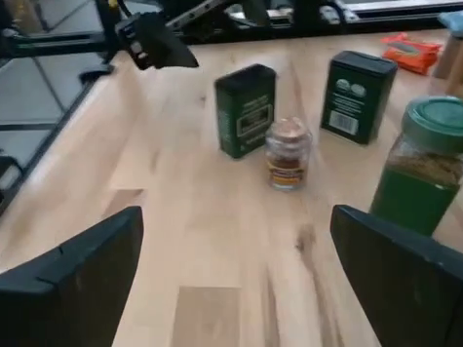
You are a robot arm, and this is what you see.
What direction, left or right, puts the gripper in line with the green jar at x=447, y=124?
Answer: right
Estimate depth: the green jar at x=447, y=124. In inches, please.
Answer: 7.0
by how far is the green jar at x=447, y=124 above or below the gripper axis in the wrist cam image
In inches, please.
Answer: up by 0.7
